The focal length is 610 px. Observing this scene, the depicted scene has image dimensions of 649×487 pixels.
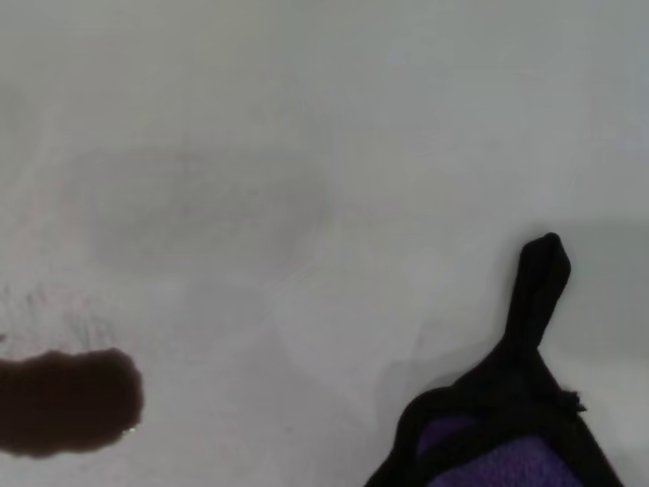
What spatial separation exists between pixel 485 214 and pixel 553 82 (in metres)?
0.070

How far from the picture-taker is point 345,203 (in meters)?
0.271

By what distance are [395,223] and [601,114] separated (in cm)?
10.7

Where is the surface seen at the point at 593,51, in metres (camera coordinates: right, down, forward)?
(0.120, -0.089, 0.285)

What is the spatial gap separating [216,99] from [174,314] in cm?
10.1

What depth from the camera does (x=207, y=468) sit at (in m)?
0.245

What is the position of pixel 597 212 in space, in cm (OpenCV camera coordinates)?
(11.6, -1.4, 27.0)

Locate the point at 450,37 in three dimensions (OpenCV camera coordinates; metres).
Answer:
(0.055, -0.096, 0.285)

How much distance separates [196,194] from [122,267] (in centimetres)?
4.5

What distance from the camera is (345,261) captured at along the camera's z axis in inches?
10.44

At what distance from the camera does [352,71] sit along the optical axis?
0.283 metres

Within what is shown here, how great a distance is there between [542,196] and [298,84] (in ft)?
0.396

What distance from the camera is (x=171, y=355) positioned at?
258 millimetres

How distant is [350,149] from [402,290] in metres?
0.067

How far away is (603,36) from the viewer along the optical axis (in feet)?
0.938

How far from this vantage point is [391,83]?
28.2 centimetres

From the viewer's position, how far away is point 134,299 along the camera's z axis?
264 millimetres

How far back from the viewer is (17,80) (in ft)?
0.974
